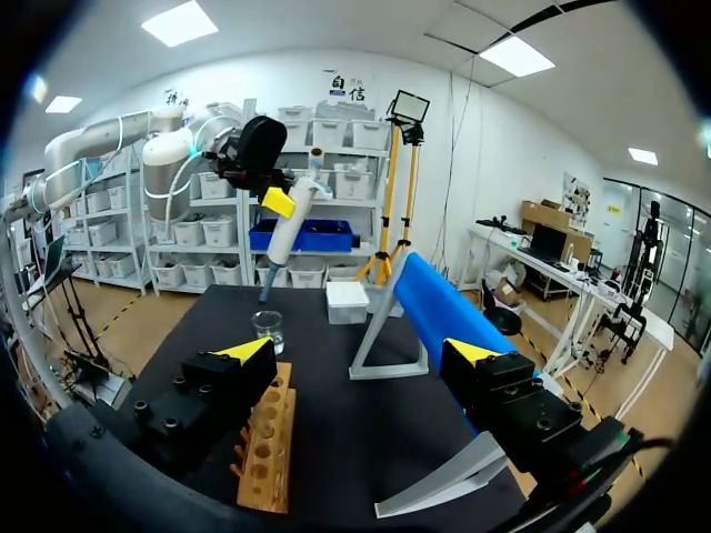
<question>Along the camera's viewing axis, how much farther is the surface at (327, 238) than the white tip box at (347, 301) (metres)?</question>
<answer>1.23</answer>
<question>Along the camera's viewing axis, how much farther is the surface at (526, 284) than the surface at (483, 129) (metres)?</question>
<answer>0.49</answer>
<question>Along the camera's viewing axis, how much farther is the surface at (352, 218) than the surface at (239, 271) (metres)?</question>
<answer>0.50</answer>
<question>does the surface at (520, 100) sit further than 5.2m away from the lens
Return a boolean.</question>
<answer>false</answer>
<question>What is the distance between the camera and the surface at (192, 218) (metres)?</question>
<answer>1.88</answer>
